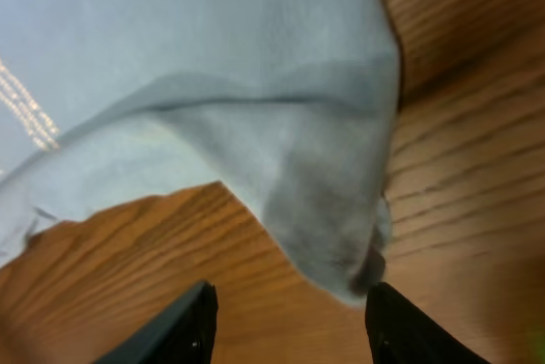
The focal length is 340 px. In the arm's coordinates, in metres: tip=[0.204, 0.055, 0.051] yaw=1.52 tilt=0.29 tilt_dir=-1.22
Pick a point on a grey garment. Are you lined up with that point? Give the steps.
Grey garment: at (142, 93)
Where the gripper would land: (329, 183)
Gap right in the image ≈ -0.088 m
Gap up in the image ≈ 0.033 m
Image right, in the arm's axes = (cos(yaw), sin(yaw)) = (cos(1.52), sin(1.52)) = (0.051, 0.999)
Image up, in the arm's axes = (-sin(yaw), cos(yaw)) = (-0.999, 0.051)
Move = gap right × image right + gap up × image up = -0.088 × (0.051, 0.999) + 0.033 × (-0.999, 0.051) = (-0.037, -0.086) m
Target = tip + move = (0.204, 0.055) + (-0.037, -0.086) = (0.167, -0.031) m
Distance to move = √((-0.037)² + (-0.086)²) = 0.094 m
Lined up (within 0.02 m)? 0.094 ≥ 0.02, so no
